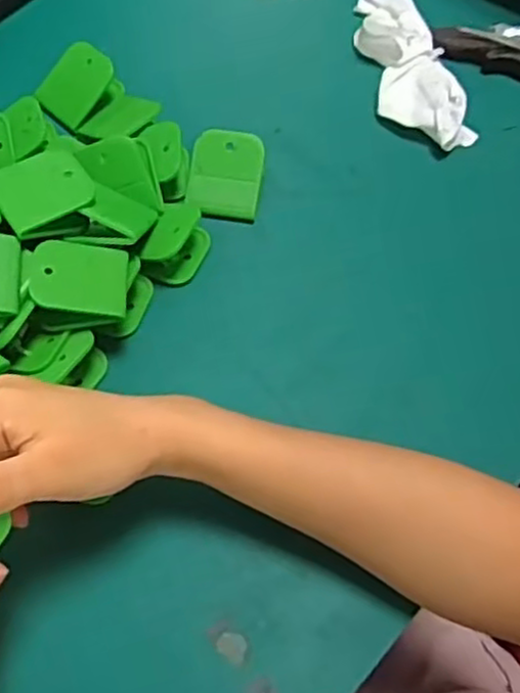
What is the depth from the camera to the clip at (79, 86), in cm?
53.6
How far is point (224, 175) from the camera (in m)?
0.475
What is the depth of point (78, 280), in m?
0.419
